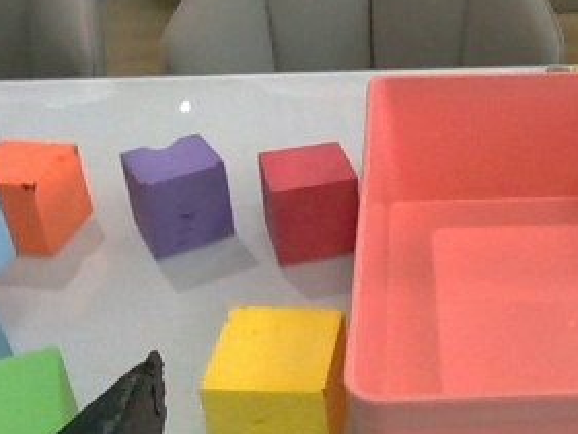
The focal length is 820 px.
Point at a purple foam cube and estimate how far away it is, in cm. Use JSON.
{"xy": [177, 184], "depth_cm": 56.2}
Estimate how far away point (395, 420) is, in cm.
31.8
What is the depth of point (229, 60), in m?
1.005
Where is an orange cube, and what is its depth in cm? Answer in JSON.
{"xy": [40, 179], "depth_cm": 56.3}
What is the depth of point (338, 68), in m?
1.090
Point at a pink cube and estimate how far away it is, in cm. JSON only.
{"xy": [309, 184], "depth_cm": 54.9}
